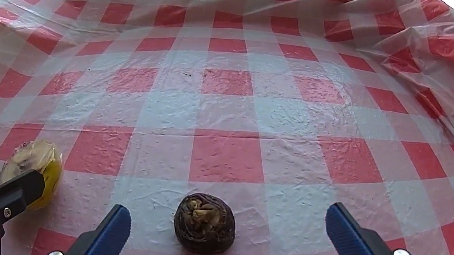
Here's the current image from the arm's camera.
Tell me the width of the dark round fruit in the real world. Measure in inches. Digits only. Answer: 1.4
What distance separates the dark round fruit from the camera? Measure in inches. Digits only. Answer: 5.1
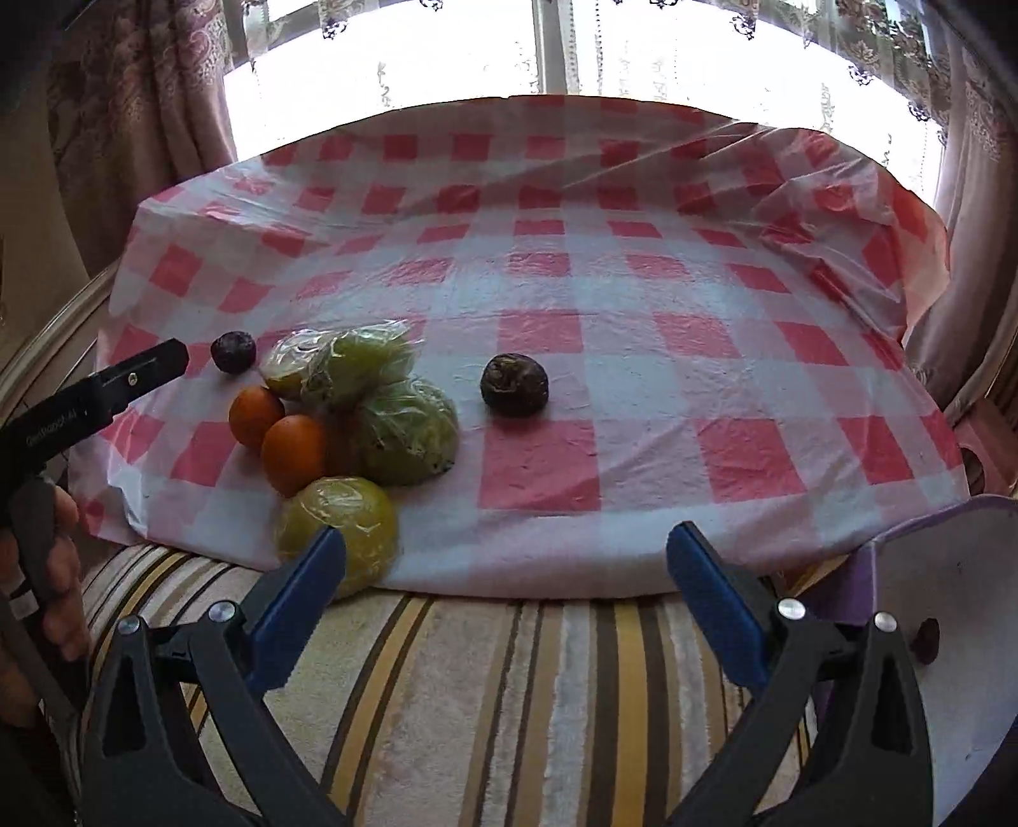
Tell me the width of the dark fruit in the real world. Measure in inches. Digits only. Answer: 1.4
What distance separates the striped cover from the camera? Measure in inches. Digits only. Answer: 4.1
